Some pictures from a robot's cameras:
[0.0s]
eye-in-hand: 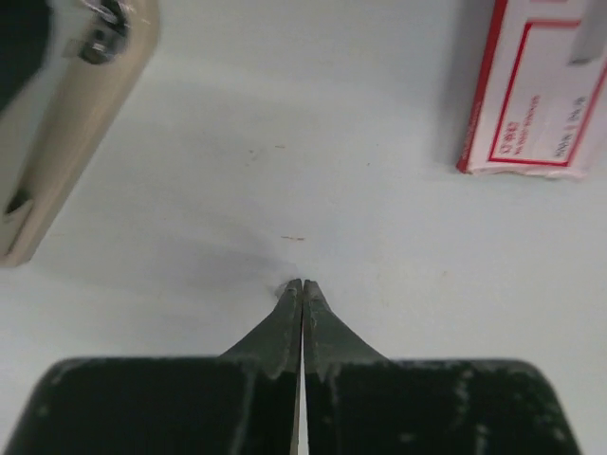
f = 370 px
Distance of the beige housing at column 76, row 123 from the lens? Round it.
roughly 14 centimeters
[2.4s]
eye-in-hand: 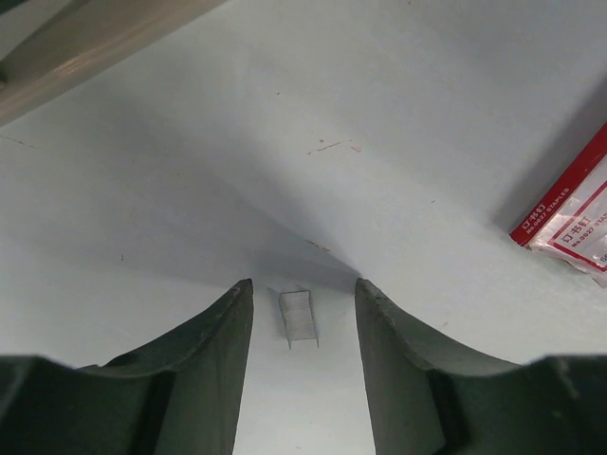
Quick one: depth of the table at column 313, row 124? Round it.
roughly 12 centimeters
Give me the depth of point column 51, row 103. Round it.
roughly 12 centimeters
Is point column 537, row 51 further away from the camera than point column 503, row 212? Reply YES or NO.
NO
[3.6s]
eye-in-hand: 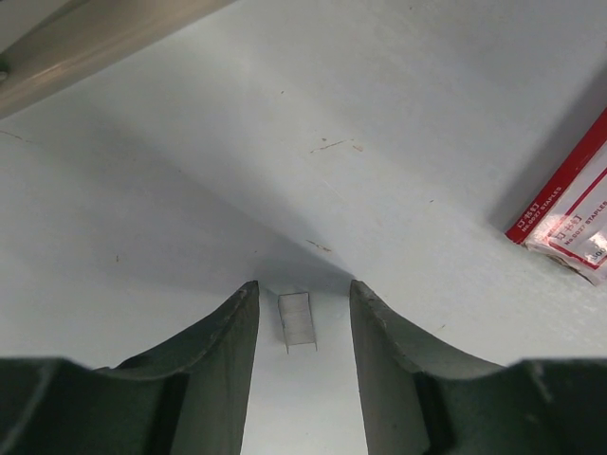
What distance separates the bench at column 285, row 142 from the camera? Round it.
roughly 12 centimeters
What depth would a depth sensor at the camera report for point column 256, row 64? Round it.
roughly 11 centimeters
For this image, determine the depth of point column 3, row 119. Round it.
roughly 12 centimeters
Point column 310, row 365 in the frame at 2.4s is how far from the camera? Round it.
roughly 17 centimeters
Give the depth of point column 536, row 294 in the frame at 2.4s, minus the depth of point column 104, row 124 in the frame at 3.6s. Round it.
3 centimeters
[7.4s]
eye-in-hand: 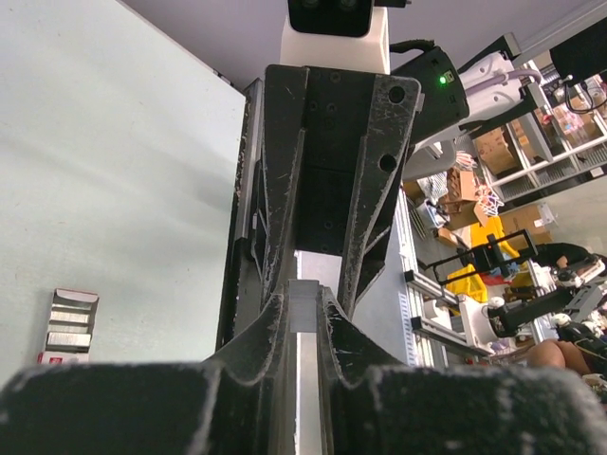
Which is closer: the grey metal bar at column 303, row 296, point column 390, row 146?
the grey metal bar at column 303, row 296
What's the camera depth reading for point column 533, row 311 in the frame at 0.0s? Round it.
roughly 15 centimeters
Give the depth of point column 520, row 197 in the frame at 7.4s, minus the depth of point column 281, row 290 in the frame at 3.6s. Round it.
372 centimeters
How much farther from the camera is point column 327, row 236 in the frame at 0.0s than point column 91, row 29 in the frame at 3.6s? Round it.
5 centimeters
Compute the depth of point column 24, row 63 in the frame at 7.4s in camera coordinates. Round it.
roughly 41 centimeters
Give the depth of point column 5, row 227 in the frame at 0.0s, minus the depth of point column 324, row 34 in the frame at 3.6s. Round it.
4 centimeters
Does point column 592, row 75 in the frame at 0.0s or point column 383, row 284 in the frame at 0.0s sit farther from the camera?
point column 383, row 284 in the frame at 0.0s
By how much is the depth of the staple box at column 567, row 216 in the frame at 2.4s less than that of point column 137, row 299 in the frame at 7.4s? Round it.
29 centimeters
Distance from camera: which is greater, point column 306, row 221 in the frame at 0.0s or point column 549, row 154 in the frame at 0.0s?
point column 306, row 221 in the frame at 0.0s
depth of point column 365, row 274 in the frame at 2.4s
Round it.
roughly 15 centimeters
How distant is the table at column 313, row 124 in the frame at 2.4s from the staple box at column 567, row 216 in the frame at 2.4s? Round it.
roughly 9 centimeters
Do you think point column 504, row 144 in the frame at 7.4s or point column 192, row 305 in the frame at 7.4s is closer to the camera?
point column 192, row 305 in the frame at 7.4s
